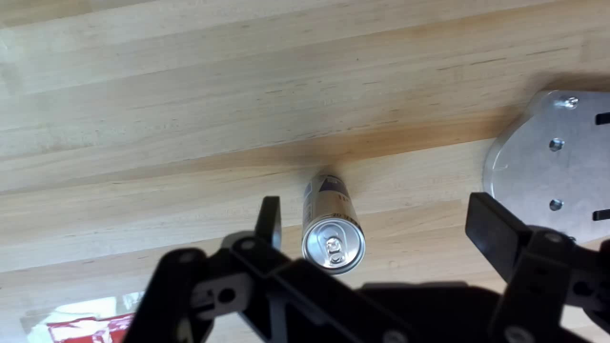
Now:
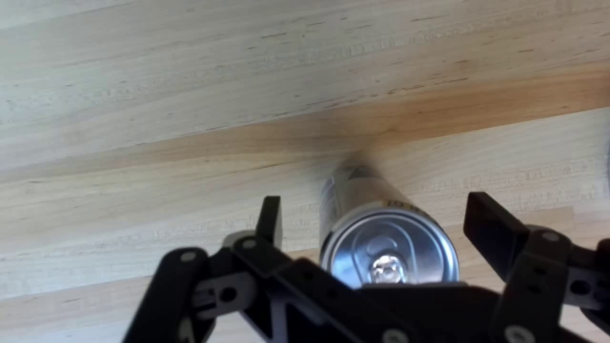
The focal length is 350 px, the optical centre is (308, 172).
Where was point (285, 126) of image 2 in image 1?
[281, 149]
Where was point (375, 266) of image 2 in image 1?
[327, 243]
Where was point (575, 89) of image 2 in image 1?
[464, 128]
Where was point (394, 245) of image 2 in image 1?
[336, 234]
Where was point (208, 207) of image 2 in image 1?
[231, 199]
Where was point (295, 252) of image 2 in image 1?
[288, 227]
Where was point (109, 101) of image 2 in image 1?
[165, 132]
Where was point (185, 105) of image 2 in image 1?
[215, 135]
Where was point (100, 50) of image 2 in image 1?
[158, 98]
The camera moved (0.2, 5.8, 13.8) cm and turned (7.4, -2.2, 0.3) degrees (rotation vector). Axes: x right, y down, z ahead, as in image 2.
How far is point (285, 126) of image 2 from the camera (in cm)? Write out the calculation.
Same point in image 1: (281, 149)
Lens distortion: small
Without the rotation = (281, 149) rotated by (-7.4, 2.2, -0.3) degrees = (295, 194)
Shift in y = 194 − 126 = 68 px
Pixels from centre = 194 − 172 = 22 px
Depth = (focal length × move down − pixels from centre × move ahead) / shift = (350 × 5.8 − 22 × 13.8) / 68 = (2030 − 303.6) / 68 = 1726.4 / 68 = 25.4 cm
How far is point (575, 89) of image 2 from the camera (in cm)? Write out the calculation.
Same point in image 1: (464, 128)
Lens distortion: small
Without the rotation = (464, 128) rotated by (-7.4, 2.2, -0.3) degrees = (479, 172)
Shift in x = 479 − 575 = -96 px
Pixels from centre = 479 − 308 = 171 px
Depth = (focal length × move right − pixels from centre × move ahead) / shift = (350 × 0.2 − 171 × 13.8) / (-96) = (70 − 2359.8) / (-96) = -2289.8 / (-96) = 23.9 cm
